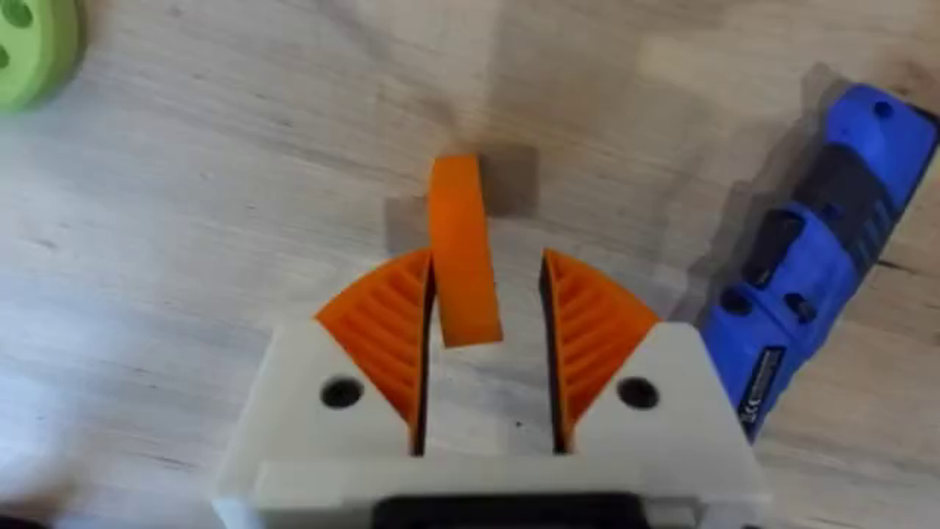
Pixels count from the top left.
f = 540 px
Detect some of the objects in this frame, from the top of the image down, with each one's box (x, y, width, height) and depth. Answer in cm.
- green plastic object: [0, 0, 79, 112]; 19.8 cm
- orange rectangular block: [429, 154, 73, 193]; 17.9 cm

